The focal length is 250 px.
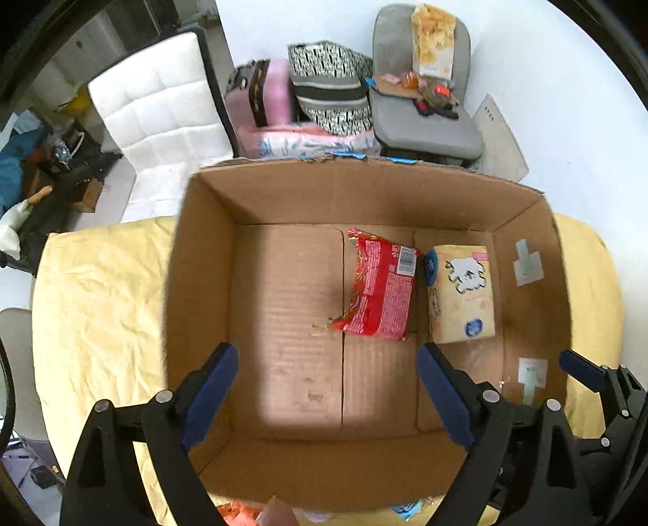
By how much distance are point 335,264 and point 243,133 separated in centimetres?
73.5

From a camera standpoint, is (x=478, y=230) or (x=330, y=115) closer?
(x=478, y=230)

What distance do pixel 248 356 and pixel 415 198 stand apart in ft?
0.715

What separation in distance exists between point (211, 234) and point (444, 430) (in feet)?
1.004

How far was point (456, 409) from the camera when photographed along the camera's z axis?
0.068m

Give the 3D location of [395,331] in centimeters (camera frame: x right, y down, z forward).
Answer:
(6.5, 5.3, 21.6)

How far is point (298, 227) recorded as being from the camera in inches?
10.23

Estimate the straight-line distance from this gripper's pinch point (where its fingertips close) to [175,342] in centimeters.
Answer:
10.5

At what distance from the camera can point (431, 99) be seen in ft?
2.097

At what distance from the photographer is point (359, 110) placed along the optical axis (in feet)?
2.190

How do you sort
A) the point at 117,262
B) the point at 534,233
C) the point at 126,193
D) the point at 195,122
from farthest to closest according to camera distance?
1. the point at 126,193
2. the point at 195,122
3. the point at 117,262
4. the point at 534,233

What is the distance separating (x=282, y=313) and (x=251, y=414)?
0.111 meters

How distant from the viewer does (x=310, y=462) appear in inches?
6.69

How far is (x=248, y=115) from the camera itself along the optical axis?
69.2 cm

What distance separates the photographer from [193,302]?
0.569 feet

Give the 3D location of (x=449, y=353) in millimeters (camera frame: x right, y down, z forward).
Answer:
(134, 85, 232)

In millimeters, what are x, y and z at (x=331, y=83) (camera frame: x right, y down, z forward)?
(21, -562, 582)

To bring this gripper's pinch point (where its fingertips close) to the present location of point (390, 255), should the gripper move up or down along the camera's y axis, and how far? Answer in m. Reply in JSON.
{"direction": "up", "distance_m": 0.051}

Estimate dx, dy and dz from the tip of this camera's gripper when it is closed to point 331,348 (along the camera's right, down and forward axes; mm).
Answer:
(7, 38, 103)

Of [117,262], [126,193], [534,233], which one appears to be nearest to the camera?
[534,233]

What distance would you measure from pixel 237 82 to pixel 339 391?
0.913 m

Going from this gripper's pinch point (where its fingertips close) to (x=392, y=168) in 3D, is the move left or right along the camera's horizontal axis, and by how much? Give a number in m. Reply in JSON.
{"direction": "right", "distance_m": 0.051}

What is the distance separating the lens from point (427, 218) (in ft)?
0.792

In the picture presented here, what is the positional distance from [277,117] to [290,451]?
35.10 inches

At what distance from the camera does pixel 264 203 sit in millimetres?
216

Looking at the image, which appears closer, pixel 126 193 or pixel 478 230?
pixel 478 230

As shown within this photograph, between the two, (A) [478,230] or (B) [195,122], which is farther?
(B) [195,122]
